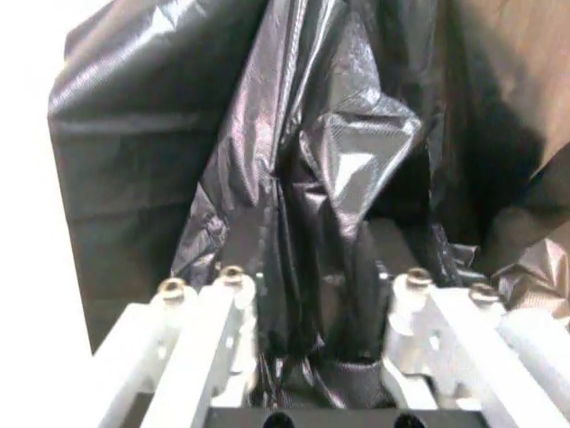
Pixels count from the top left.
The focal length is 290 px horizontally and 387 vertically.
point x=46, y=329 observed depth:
22.2 centimeters
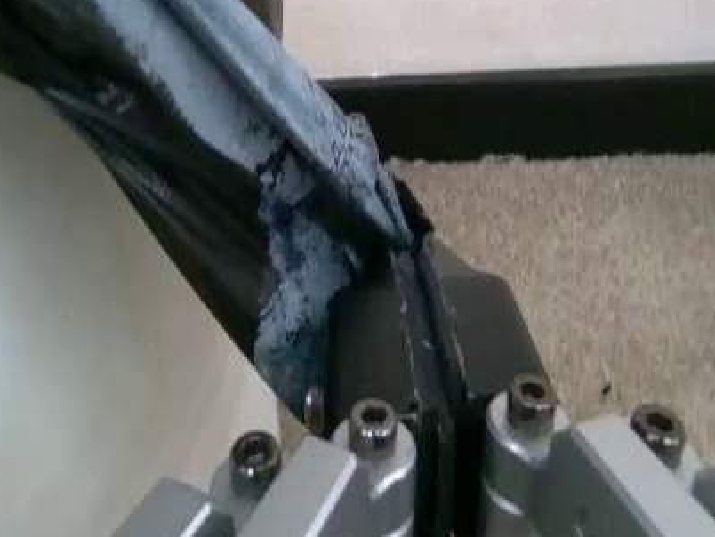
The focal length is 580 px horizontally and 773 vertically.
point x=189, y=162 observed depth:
10.8 centimeters
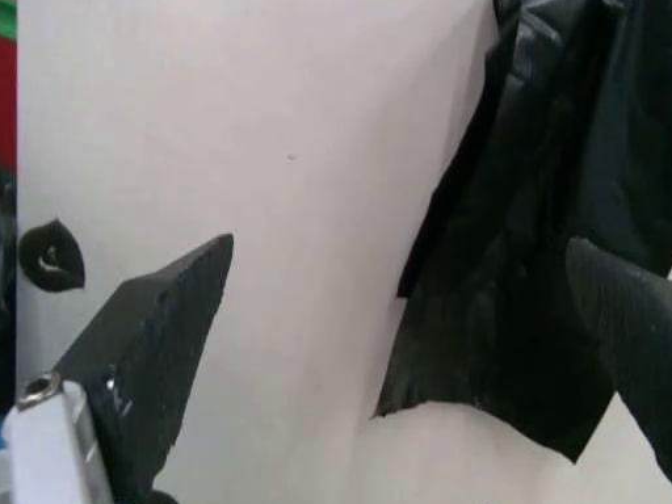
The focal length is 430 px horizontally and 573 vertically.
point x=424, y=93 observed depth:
46.0 centimeters
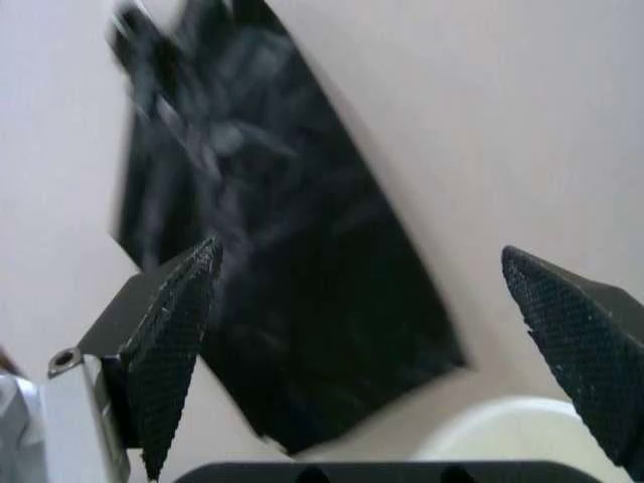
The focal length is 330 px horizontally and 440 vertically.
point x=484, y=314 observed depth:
45.9 centimeters
